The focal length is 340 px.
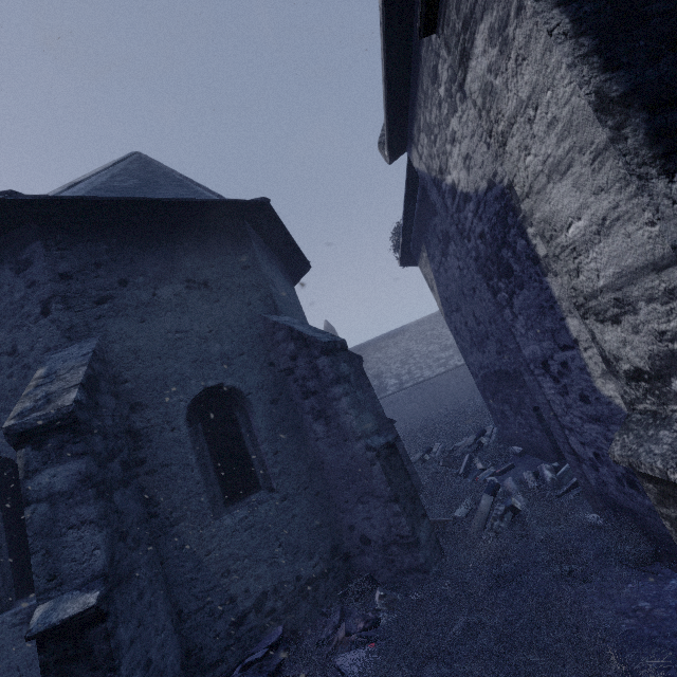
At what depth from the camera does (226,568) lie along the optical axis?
15.4 ft

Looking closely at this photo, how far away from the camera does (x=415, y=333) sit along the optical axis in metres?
35.5

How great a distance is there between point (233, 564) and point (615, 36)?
6056 mm

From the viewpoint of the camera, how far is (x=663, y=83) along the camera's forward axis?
114cm

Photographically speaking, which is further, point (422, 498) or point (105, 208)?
point (422, 498)

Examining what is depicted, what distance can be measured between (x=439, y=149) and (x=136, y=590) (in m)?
6.70

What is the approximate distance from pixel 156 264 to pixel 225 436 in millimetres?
3165

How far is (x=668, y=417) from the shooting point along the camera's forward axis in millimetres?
1328

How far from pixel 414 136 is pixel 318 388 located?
4524 mm

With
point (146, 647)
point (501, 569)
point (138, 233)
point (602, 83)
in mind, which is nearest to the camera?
point (602, 83)

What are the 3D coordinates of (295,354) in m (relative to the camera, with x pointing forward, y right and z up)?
(5.92, -0.75, -0.29)

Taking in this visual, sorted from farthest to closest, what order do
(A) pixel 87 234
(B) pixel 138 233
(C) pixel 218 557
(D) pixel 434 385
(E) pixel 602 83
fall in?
(D) pixel 434 385 > (B) pixel 138 233 > (A) pixel 87 234 > (C) pixel 218 557 > (E) pixel 602 83

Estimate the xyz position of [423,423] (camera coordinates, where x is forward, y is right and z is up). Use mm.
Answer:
(20578, 5177, -5177)

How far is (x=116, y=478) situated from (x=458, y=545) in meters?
4.90

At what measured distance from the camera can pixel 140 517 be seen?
13.9ft

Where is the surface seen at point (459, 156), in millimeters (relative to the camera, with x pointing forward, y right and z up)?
(4430, 1585, 2388)

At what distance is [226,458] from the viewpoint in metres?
5.30

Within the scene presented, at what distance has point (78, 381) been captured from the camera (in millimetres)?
3990

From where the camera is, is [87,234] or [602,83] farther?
[87,234]

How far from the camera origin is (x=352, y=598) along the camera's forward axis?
5.04 metres

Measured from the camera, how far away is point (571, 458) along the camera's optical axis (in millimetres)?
4961

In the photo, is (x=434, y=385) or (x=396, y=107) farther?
(x=434, y=385)

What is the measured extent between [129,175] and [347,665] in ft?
31.5
